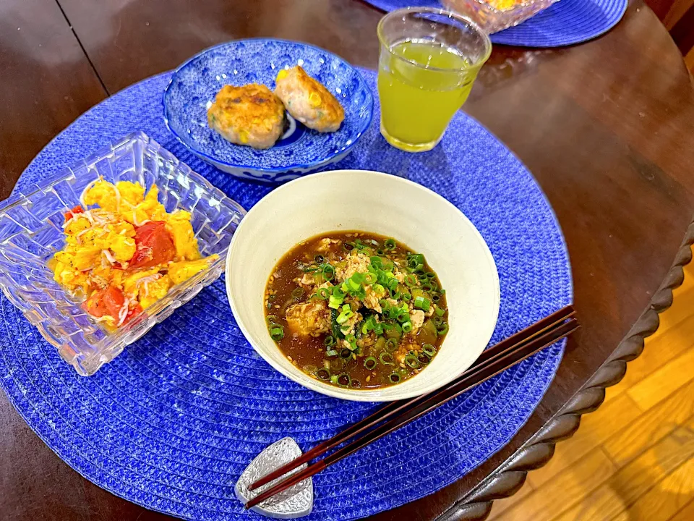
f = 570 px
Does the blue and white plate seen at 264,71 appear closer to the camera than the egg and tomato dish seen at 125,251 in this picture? no
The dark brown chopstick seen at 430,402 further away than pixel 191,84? no
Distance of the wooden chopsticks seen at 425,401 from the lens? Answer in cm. Close to 29.6 cm.
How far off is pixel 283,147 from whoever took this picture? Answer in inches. It's 16.5 in away.
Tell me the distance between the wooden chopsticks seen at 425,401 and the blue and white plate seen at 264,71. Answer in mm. About 299 mm apart.
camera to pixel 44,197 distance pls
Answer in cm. Pixel 44,197 sits about 34.8 cm away.
